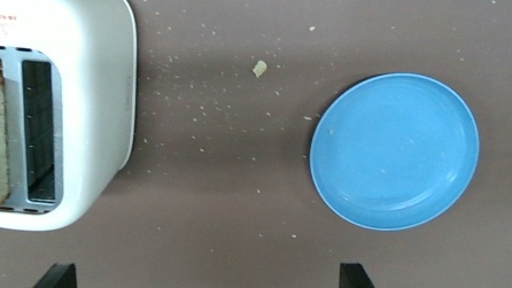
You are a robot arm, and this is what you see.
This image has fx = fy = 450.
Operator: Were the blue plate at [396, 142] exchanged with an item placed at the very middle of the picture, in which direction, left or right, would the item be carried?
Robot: right
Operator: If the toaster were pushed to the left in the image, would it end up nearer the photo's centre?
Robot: no
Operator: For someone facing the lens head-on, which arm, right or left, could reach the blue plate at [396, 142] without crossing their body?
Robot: left
